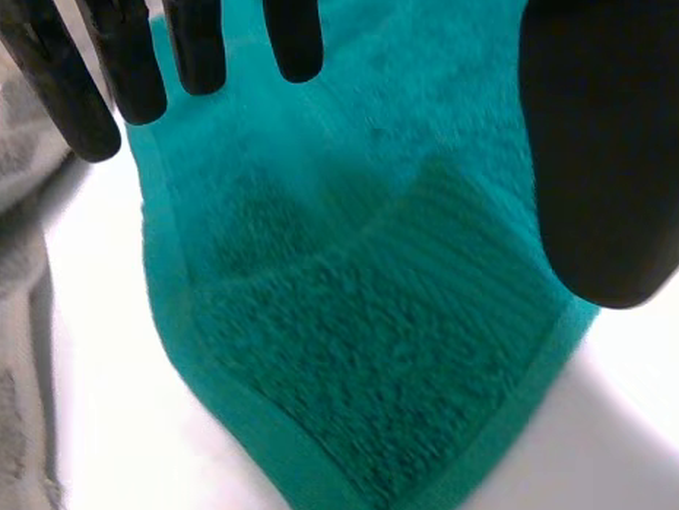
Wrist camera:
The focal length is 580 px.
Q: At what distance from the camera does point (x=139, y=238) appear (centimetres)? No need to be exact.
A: 26 centimetres
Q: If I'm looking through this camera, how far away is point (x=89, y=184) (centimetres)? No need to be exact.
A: 30 centimetres
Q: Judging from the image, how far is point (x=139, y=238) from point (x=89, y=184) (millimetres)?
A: 68 millimetres
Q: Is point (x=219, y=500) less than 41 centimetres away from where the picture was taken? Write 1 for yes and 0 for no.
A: 1
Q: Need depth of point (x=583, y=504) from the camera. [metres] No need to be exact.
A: 0.14 metres
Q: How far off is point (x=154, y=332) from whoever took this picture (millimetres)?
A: 218 millimetres
